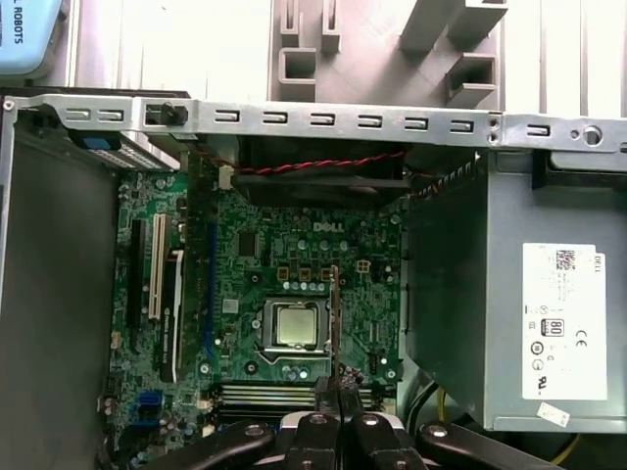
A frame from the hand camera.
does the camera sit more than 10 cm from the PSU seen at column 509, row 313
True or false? True
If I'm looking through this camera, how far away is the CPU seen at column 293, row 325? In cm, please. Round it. The CPU seen at column 293, row 325 sits about 33 cm away.
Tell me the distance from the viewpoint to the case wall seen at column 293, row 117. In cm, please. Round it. It's 18 cm away.
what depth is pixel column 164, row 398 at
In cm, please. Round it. Maybe 32 cm.
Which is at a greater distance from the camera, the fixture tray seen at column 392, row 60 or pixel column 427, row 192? The fixture tray seen at column 392, row 60, by depth.
